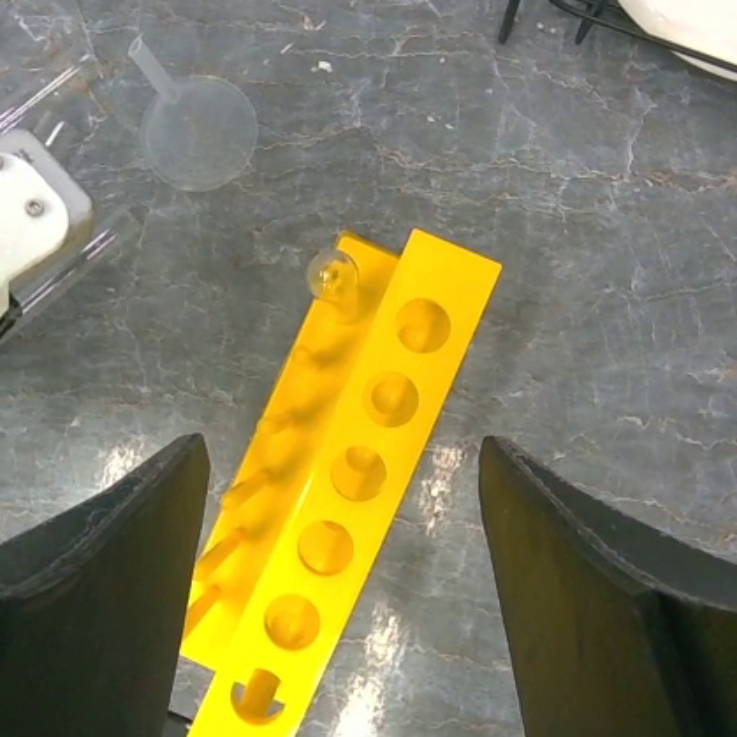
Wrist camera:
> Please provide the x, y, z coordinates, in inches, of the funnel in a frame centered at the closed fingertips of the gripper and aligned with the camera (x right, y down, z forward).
(-3.1, -5.6, 8.8)
